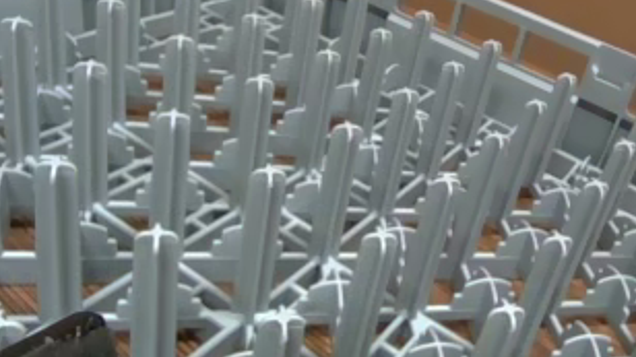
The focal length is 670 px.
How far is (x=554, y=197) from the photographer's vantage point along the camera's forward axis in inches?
15.55

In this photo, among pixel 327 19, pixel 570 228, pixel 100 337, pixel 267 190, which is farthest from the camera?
pixel 327 19

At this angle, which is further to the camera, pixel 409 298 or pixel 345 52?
pixel 345 52

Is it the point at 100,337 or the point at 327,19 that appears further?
the point at 327,19

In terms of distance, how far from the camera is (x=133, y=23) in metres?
0.470

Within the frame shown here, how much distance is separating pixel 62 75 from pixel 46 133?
6.4 centimetres

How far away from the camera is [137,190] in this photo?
14.87 inches

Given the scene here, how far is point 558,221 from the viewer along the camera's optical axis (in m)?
0.395

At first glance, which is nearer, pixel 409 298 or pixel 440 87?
pixel 409 298

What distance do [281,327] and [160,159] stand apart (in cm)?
12.3

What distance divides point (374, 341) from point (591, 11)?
1.453 feet

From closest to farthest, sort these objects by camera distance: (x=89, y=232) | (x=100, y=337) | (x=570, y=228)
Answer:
(x=100, y=337), (x=570, y=228), (x=89, y=232)

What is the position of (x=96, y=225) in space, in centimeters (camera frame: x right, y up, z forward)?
(-10.0, -2.1, 33.6)

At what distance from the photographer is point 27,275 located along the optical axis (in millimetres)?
330

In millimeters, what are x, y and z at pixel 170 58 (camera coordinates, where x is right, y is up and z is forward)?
(-74, 62, 358)

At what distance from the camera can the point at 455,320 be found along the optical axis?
32.9 centimetres

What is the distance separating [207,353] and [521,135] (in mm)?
196

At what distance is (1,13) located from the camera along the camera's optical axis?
0.445m

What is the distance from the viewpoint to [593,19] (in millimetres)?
604

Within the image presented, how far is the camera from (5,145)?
0.388 meters

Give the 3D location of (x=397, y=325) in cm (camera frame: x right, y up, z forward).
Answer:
(3.8, -6.7, 31.4)

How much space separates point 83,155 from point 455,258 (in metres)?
0.190

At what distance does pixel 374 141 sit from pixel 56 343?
363mm
